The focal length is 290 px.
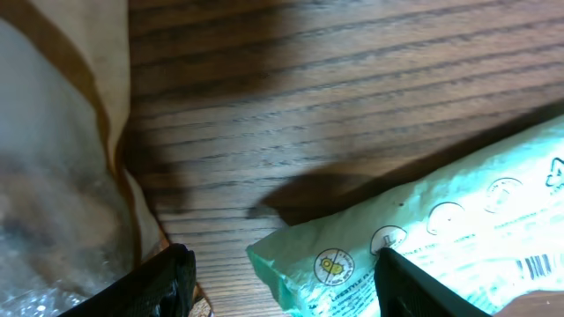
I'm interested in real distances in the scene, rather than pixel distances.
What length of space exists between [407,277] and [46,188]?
0.095 metres

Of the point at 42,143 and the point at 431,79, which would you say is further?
the point at 431,79

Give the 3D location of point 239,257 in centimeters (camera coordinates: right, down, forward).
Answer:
(-1.9, 4.2, 12.2)

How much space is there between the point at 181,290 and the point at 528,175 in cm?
11.8

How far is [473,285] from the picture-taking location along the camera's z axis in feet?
0.351

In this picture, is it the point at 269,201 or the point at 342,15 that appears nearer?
the point at 342,15

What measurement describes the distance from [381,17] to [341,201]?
2.53 inches

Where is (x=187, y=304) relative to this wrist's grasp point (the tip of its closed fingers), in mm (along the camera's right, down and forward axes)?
(-31, 15, 1)

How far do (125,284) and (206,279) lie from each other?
68 millimetres

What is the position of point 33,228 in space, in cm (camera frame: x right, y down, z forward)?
(-6.6, 1.8, 7.5)

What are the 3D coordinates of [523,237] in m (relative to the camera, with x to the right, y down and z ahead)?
(0.086, 0.028, 0.102)

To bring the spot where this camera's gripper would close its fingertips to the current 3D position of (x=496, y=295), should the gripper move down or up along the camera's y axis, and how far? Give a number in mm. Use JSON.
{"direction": "down", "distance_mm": 19}

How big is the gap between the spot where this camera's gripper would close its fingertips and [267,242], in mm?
8

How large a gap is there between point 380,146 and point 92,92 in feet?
0.280

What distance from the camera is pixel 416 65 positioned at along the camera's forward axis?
84 millimetres

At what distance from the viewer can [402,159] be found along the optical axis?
0.103 m

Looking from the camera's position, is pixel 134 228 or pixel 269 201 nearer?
pixel 134 228

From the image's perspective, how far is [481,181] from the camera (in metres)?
0.093

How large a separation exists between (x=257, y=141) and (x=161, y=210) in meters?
0.045

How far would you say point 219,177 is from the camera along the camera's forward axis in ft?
0.324

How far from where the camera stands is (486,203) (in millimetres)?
94

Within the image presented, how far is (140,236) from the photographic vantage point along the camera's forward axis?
8.8 cm

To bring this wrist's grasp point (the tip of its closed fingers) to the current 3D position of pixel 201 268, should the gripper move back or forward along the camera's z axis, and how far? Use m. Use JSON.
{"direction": "forward", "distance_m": 0.028}

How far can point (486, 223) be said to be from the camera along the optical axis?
0.098 m

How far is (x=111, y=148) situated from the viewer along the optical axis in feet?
0.251
